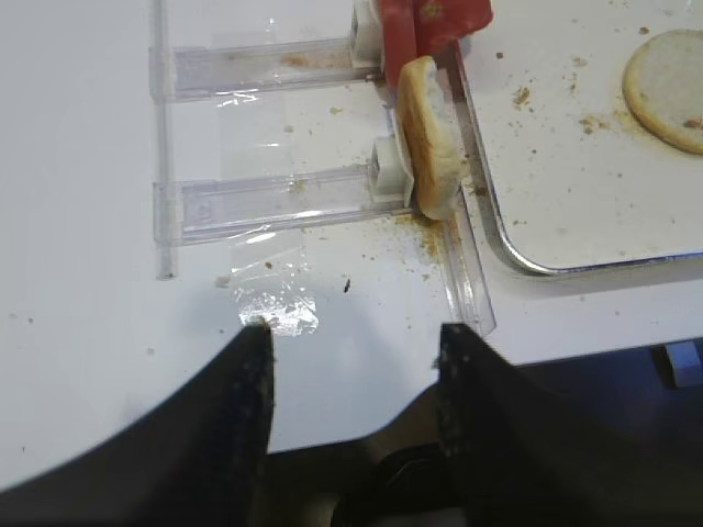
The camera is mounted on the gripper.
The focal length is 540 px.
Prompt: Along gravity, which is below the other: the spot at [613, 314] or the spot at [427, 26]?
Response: It's the spot at [613, 314].

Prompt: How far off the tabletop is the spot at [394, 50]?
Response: It's 54 mm up.

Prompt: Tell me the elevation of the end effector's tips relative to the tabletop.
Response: The drop is 183 mm.

